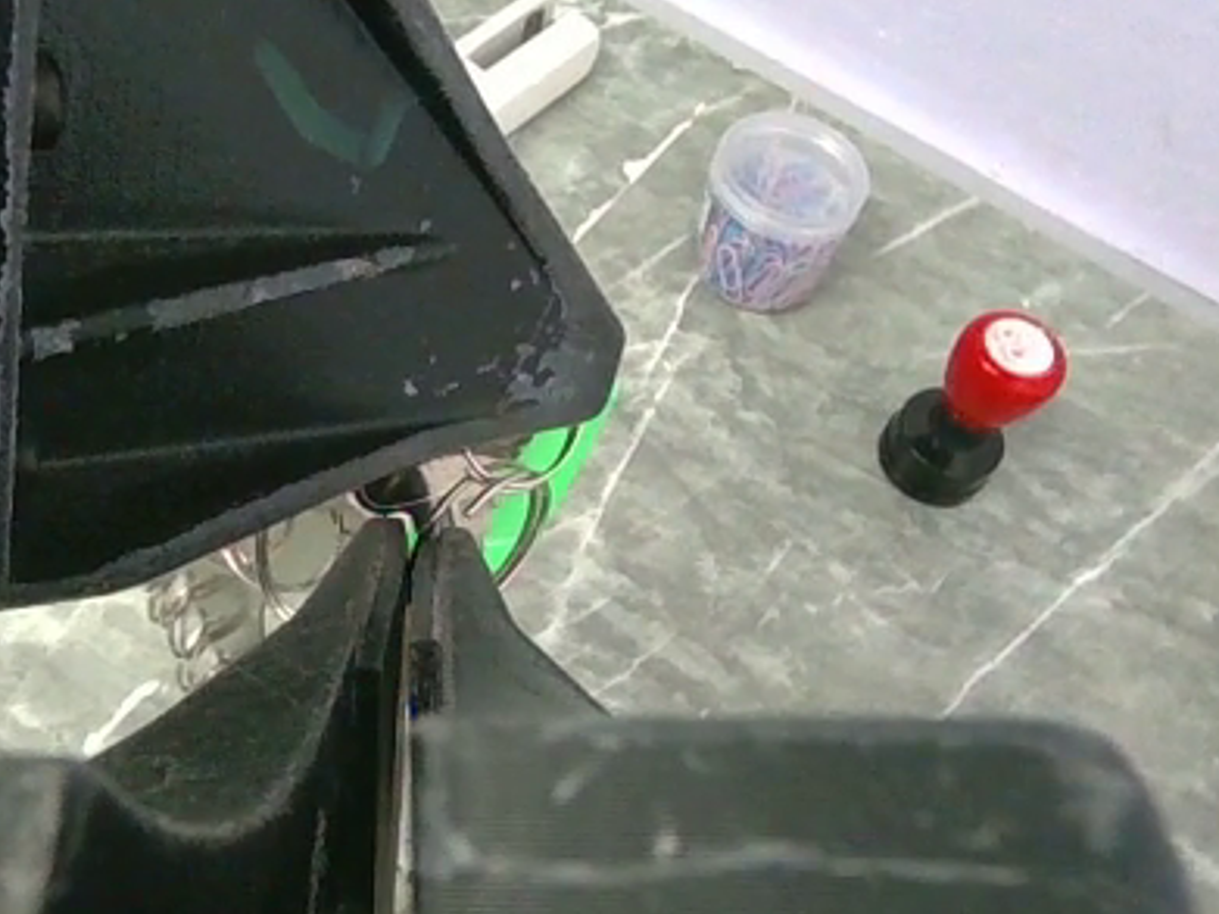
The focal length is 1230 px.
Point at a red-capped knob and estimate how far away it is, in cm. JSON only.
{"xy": [1008, 363], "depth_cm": 39.9}
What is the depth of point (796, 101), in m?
0.565
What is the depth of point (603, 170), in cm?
53.2
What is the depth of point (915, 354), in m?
0.493
